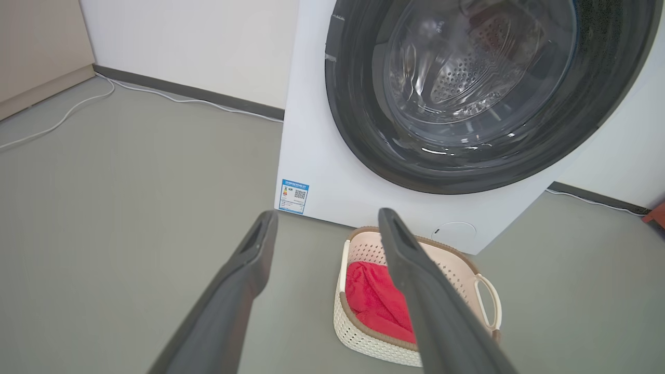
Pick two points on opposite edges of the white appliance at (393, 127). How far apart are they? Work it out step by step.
Physical size ≈ 58.1 cm
Edge pixels: (283, 127), (598, 127)
Size in the image = 598 − 283 = 315 px
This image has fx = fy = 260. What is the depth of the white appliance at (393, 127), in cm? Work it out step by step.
Distance = focal length × physical size / size in the image = 260 × 58.1 / 315 = 48.0 cm
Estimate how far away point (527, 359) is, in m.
0.58
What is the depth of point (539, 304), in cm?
71.6
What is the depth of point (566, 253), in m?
0.92
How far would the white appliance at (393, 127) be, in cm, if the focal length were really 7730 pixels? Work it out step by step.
Distance = focal length × physical size / size in the image = 7730 × 58.1 / 315 = 1425.8 cm
